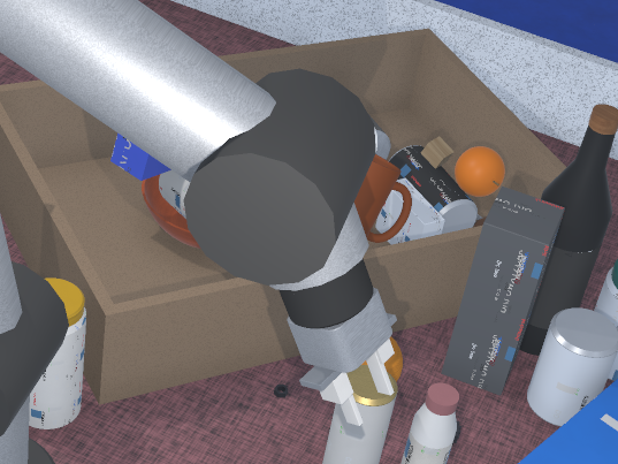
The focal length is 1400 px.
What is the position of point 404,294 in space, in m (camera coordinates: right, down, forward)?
(0.103, 0.067, 1.509)

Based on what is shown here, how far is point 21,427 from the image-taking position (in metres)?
1.188

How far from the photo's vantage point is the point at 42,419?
1.342 meters

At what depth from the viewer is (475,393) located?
148.5 cm

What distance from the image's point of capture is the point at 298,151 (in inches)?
36.04

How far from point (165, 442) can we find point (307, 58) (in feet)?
1.960

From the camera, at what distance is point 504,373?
146.7 centimetres

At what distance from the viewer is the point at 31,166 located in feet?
4.870

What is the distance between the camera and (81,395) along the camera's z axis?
1364 mm

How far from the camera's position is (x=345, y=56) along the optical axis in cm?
179.1

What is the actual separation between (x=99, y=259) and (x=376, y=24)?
58.1 centimetres

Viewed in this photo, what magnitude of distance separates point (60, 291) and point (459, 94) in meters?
0.686

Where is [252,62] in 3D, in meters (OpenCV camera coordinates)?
(-0.070, -0.209, 1.726)

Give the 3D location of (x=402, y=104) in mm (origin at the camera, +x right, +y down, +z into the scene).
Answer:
(126, -173, 1891)

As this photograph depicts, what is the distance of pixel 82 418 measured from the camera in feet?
4.515
